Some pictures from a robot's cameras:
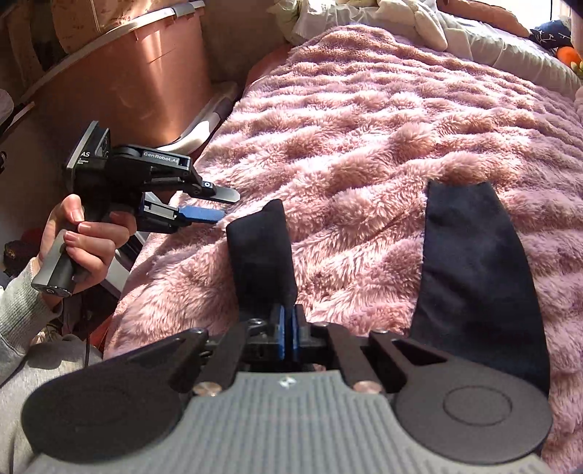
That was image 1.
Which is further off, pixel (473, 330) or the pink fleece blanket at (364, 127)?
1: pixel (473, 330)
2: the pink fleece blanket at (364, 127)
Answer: 2: the pink fleece blanket at (364, 127)
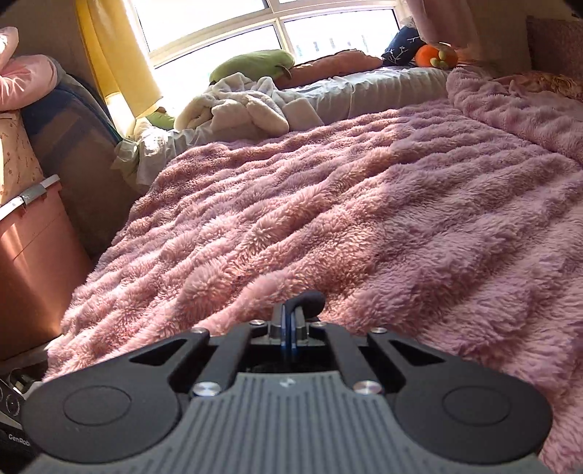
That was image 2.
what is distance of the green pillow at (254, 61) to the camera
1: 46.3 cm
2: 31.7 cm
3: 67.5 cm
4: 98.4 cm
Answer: 4: 98.4 cm
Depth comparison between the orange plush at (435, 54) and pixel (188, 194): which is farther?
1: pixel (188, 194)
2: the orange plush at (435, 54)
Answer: 2: the orange plush at (435, 54)
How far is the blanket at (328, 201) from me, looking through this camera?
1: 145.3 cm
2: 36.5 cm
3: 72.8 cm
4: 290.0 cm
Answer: 2: 36.5 cm
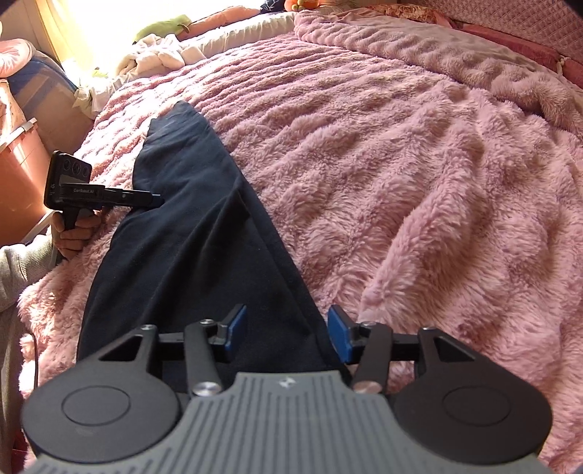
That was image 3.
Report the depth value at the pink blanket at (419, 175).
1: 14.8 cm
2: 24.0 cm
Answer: 2: 24.0 cm
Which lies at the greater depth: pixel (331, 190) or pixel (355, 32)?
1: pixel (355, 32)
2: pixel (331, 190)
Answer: 1: pixel (355, 32)
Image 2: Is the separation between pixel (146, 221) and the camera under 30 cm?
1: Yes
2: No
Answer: 2: No
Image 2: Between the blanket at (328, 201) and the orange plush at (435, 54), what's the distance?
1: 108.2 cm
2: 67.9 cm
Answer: 1: 108.2 cm
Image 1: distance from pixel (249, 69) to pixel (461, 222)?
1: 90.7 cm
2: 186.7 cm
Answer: 1: 90.7 cm
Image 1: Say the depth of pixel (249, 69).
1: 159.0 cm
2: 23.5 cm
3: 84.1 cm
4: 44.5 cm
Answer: 3: 84.1 cm
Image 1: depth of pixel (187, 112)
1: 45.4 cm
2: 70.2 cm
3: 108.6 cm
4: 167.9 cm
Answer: 2: 70.2 cm
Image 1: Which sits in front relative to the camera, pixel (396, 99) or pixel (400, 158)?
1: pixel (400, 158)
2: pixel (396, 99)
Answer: 1: pixel (400, 158)
